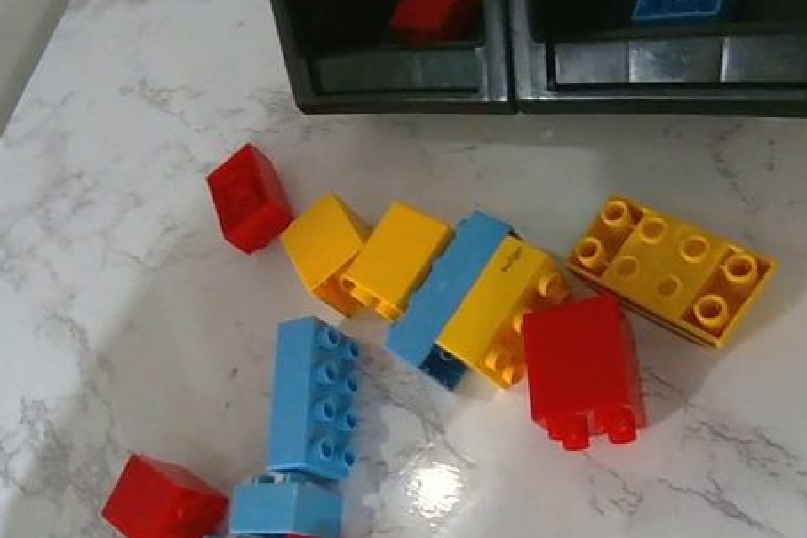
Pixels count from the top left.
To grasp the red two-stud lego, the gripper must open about 4 centimeters.
